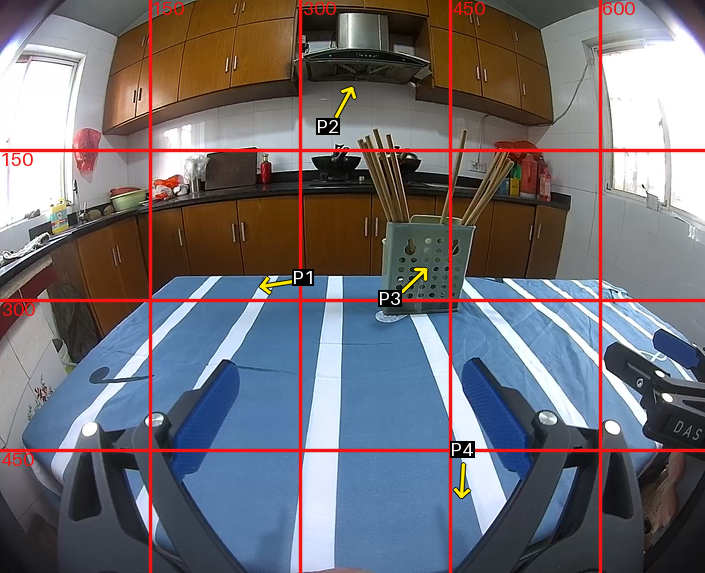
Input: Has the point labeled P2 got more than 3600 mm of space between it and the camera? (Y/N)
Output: N
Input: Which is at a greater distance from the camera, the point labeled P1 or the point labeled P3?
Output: point labeled P1
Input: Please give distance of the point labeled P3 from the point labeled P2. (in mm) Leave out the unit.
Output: 1870
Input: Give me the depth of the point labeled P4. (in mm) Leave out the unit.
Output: 143
